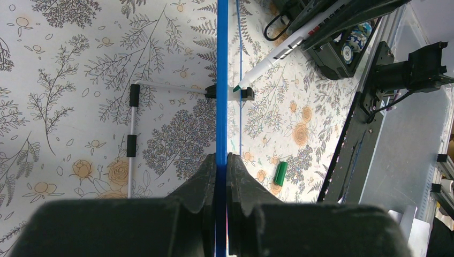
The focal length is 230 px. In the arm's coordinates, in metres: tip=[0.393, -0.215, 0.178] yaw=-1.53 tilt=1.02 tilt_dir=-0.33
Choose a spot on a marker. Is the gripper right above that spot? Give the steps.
Marker: pixel (295, 39)
Going straight down, the gripper lands at: (159, 150)
Offset right in the picture ≈ 0.050 m
Offset up in the picture ≈ 0.085 m
Picture right, in the arm's axes = (cos(yaw), sin(yaw)) = (cos(-1.53), sin(-1.53)) = (0.041, -0.999)
Picture up, in the arm's axes = (-sin(yaw), cos(yaw)) = (0.999, 0.041)
Move = offset right * picture right + offset up * picture up = 0.050 * (0.041, -0.999) + 0.085 * (0.999, 0.041) = (0.087, -0.046) m
Goal = tip + move = (0.393, -0.215) + (0.087, -0.046) = (0.480, -0.261) m
Length of the move = sqrt(0.087^2 + (-0.046)^2) = 0.098 m
Lined up (within 0.02 m)? 0.098 >= 0.02, so no
